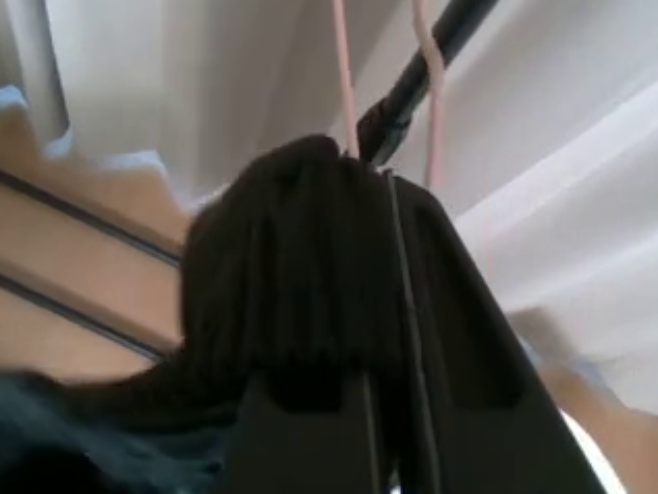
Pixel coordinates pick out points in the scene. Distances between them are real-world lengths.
(1) Length of the straight line joining point (x=113, y=117) and point (x=135, y=84)? A rough figure will do. Answer in a sentence.
Solution: The distance is about 11 centimeters.
(2) What's the range from the camera to point (x=312, y=119)? A rough figure will do. Answer in a sentence.
Solution: That's 87 centimeters.
(3) Can you tell how far point (x=113, y=117) is from the camera? A rough figure will do. Tell me briefly.
Solution: 108 centimeters or so.
(4) Point (x=592, y=34) vs point (x=17, y=129), which is nearer the lens? Answer in a sentence.
Solution: It's point (x=592, y=34).
(5) Of point (x=135, y=84) and point (x=638, y=403), which lies nearer to the camera? Answer in a sentence.
Solution: Point (x=135, y=84) is nearer.
(6) Determine whether point (x=30, y=79) is located at a distance greater than 200 centimeters from the camera. Reply YES or NO.
Solution: NO.
(7) Distance between point (x=592, y=34) and point (x=638, y=403) please
A rough figure will do. Answer in a sentence.
Solution: That's roughly 99 centimeters.
